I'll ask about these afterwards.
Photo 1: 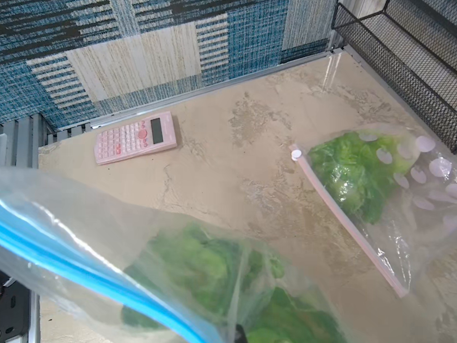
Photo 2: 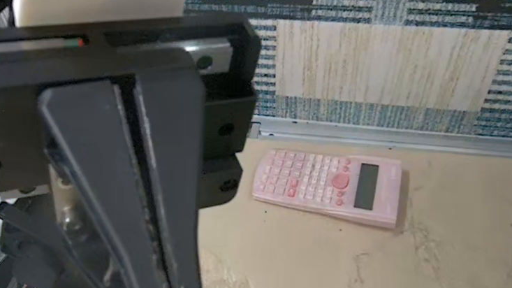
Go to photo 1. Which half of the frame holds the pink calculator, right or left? left
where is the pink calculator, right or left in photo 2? right
